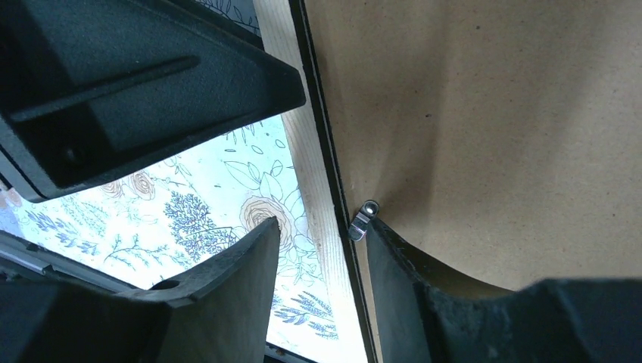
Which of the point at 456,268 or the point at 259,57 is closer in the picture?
the point at 259,57

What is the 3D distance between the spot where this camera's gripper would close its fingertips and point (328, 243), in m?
0.035

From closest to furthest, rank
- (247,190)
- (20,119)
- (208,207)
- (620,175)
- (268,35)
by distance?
(20,119)
(620,175)
(268,35)
(247,190)
(208,207)

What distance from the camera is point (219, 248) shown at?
0.737ft

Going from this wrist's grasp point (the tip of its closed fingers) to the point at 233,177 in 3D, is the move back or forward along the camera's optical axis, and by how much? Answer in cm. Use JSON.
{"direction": "forward", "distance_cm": 4.2}

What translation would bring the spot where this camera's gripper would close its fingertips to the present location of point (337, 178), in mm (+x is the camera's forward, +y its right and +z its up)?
(12, 7, 22)

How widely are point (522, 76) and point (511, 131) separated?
0.065ft

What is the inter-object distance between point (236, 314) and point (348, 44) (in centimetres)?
10.9

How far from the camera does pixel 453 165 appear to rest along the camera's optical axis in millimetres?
136

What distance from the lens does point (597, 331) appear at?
0.031m

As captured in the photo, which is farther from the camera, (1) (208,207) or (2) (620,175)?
(1) (208,207)

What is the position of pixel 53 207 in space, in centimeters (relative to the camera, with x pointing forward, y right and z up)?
(30.5, -25.5, -2.1)

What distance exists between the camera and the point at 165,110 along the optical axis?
0.333ft

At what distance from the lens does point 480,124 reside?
4.92 inches

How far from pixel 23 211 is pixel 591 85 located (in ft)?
1.528

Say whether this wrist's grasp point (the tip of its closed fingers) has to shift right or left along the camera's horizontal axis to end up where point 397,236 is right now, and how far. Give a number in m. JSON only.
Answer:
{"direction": "right", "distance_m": 0.027}

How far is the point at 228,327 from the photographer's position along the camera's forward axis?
73 millimetres

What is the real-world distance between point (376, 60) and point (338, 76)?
1.8 cm

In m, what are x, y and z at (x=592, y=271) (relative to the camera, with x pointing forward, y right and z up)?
(0.130, 0.107, -0.034)

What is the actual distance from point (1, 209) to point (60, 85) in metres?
0.392

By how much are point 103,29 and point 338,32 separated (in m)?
0.082

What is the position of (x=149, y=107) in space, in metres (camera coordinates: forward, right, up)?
(0.100, -0.054, 0.024)

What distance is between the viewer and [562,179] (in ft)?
0.397

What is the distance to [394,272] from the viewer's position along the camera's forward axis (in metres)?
0.089

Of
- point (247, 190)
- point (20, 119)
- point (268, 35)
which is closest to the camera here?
point (20, 119)

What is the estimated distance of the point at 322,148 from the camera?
0.159 m

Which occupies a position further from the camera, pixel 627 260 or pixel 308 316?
pixel 308 316
